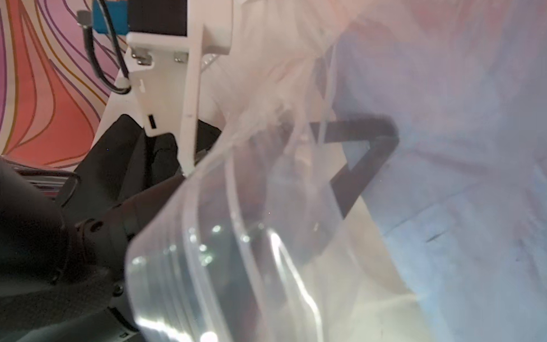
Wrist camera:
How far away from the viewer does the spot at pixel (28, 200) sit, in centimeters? 15.2
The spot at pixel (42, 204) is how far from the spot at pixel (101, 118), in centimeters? 65.2
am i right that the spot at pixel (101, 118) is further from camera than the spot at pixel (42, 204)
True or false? True.
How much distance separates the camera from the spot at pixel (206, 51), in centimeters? 20.9
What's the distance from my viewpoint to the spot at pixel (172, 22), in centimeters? 19.5
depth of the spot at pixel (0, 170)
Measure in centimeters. 14.4
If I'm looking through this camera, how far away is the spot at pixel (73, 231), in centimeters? 18.3
